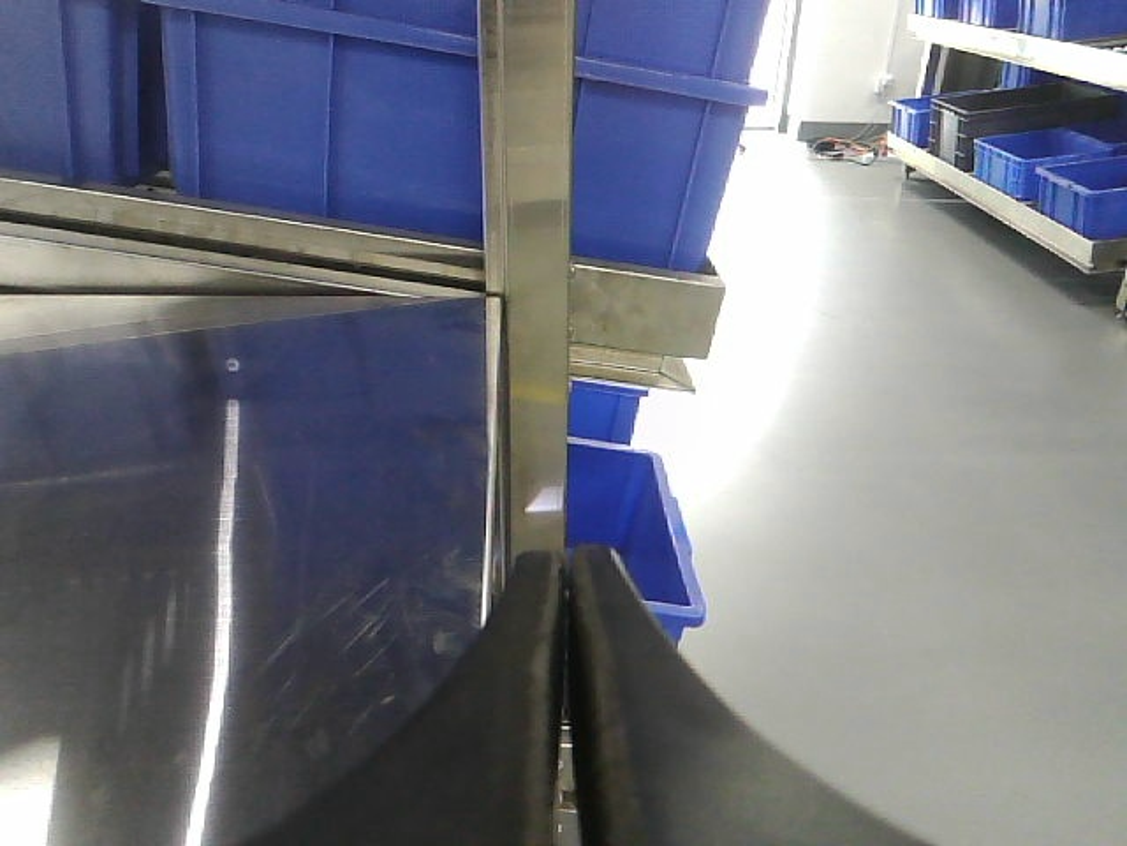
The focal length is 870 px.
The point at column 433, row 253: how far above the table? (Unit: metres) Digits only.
0.025
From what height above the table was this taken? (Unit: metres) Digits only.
0.231
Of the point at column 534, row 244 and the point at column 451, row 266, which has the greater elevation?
point at column 534, row 244
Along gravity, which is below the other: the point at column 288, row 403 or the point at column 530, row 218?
point at column 288, row 403
